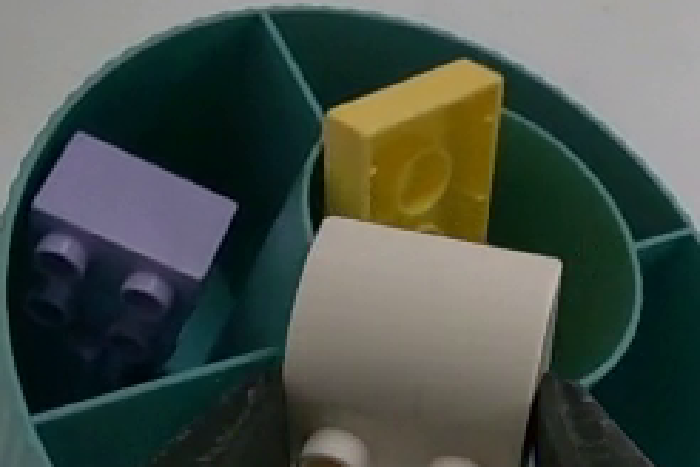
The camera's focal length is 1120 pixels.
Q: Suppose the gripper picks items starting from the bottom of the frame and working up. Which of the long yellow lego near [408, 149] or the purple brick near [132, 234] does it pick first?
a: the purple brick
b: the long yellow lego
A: a: the purple brick
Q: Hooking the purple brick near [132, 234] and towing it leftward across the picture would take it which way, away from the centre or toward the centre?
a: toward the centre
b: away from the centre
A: b: away from the centre
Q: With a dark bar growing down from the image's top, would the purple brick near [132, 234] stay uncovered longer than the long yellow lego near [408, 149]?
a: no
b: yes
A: b: yes
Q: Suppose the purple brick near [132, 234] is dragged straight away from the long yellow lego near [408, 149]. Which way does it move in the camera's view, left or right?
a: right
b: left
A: b: left
